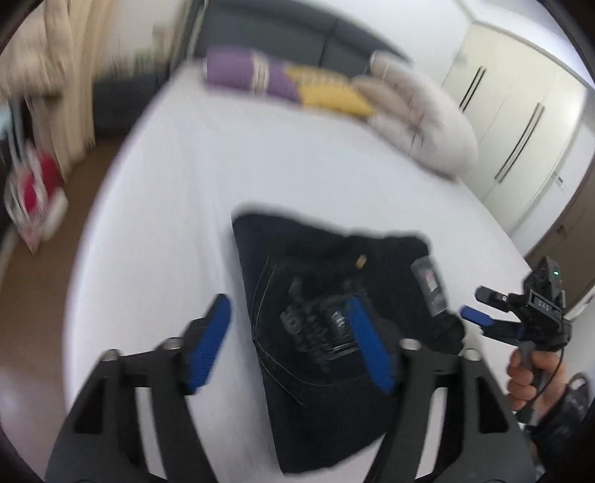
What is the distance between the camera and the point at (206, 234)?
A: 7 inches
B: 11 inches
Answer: A
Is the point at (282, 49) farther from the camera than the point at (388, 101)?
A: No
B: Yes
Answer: B
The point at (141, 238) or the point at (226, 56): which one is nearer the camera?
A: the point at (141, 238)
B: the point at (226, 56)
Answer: A
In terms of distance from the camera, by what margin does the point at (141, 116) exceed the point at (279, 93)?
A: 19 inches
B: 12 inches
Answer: B
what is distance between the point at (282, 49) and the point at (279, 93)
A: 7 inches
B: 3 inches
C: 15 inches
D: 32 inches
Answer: D
